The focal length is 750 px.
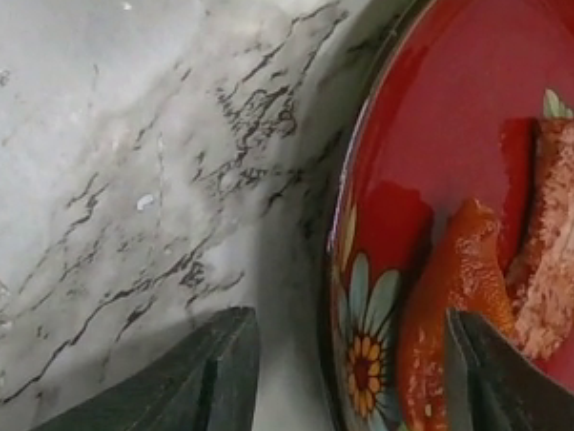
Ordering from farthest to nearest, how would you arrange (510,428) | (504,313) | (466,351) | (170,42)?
(504,313)
(170,42)
(466,351)
(510,428)

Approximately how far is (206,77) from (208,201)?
24 millimetres

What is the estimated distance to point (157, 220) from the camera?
0.143m

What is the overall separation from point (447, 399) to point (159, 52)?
9.1 cm

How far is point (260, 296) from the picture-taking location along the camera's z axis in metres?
0.160

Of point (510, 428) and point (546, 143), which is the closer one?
point (510, 428)

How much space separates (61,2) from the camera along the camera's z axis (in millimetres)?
128

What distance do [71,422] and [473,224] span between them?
0.349 feet

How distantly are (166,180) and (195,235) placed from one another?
1.3 centimetres

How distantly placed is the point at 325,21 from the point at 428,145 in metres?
0.040

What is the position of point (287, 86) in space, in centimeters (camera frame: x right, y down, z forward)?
(0.0, -2.7, 15.9)

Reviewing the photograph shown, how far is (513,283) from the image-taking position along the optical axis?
7.87 inches

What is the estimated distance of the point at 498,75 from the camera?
0.195m

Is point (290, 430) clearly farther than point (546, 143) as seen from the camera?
No

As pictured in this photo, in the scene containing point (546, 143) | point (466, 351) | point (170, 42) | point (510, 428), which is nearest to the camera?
point (510, 428)

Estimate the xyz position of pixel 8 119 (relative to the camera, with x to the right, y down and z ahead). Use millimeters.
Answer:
(-43, -15, 124)

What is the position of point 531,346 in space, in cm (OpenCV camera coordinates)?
(6.8, 3.6, 20.1)

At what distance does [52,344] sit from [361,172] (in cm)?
6.7

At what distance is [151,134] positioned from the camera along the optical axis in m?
0.140

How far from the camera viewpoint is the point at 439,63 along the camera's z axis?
178 mm

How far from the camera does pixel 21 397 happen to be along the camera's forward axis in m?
0.130

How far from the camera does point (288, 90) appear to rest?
0.159 m
